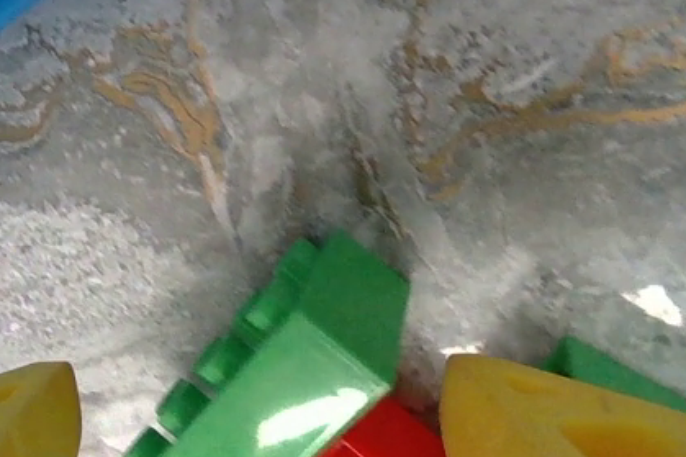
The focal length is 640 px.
By how much should the gripper move forward to bring its tips level with the green brick located at (305, 361), in inches? Approximately 0.3 inches.
How far sideways must you move the gripper to be aligned with the green brick located at (305, 361), in inches? Roughly 0.3 inches right.
